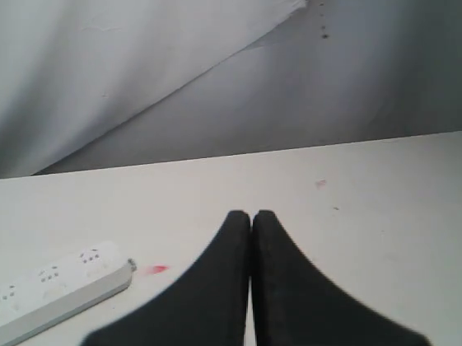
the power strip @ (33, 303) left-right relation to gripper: Left.
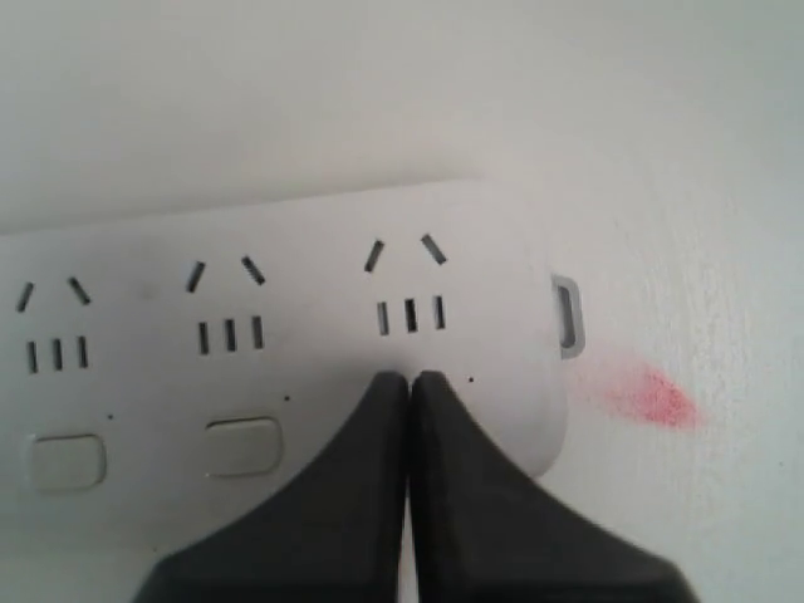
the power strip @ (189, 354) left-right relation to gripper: Left.
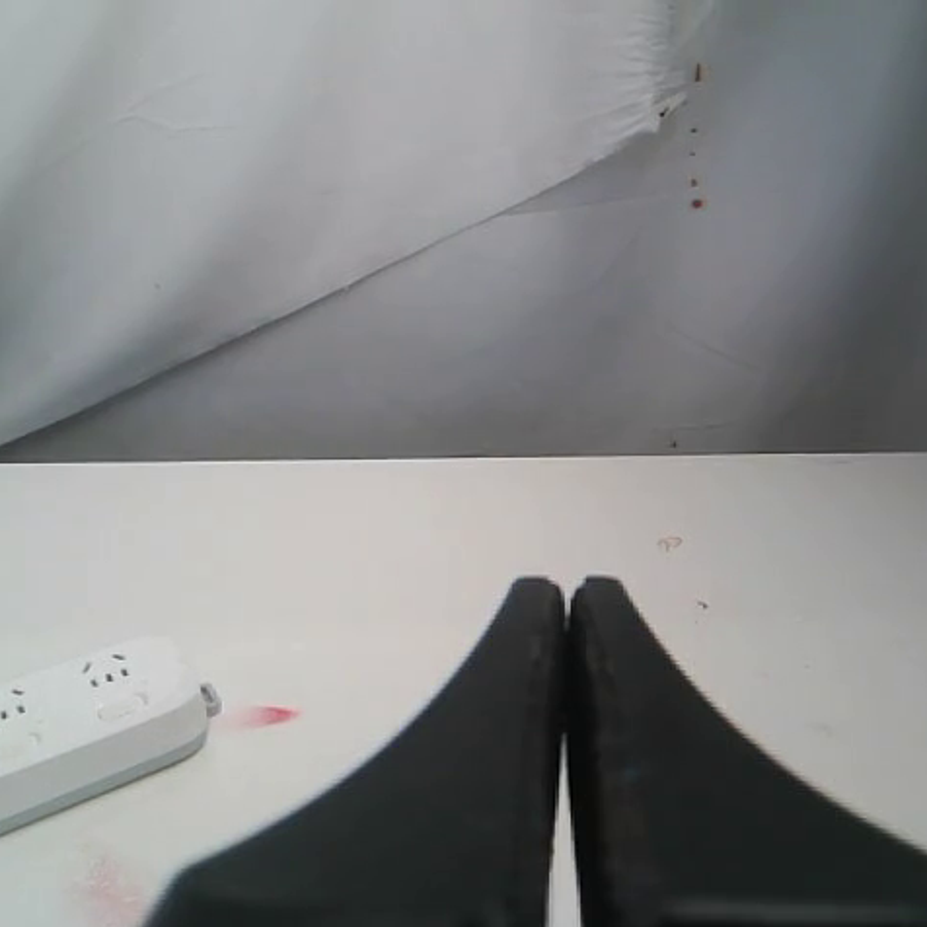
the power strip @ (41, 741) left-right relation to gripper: Left.
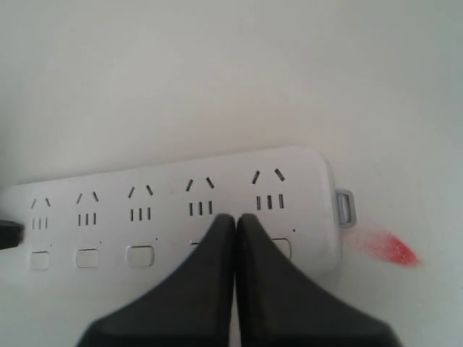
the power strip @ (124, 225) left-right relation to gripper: Left.
